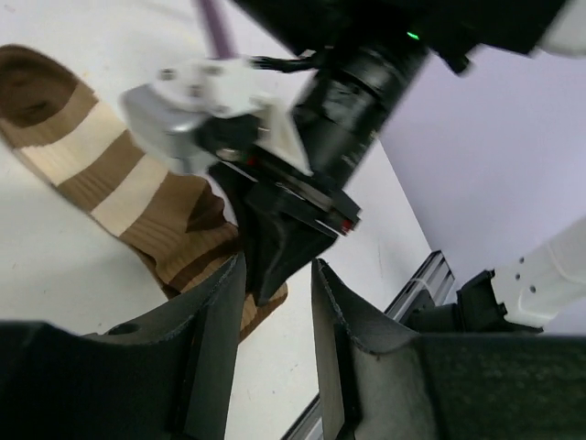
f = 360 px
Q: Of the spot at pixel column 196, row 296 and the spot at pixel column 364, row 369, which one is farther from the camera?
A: spot at pixel column 196, row 296
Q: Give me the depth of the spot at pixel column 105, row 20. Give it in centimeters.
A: 30.0
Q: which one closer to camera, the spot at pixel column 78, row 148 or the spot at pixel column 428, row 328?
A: spot at pixel column 78, row 148
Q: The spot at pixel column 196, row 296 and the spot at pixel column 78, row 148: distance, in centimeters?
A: 19.6
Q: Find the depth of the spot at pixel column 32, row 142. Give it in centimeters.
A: 21.8
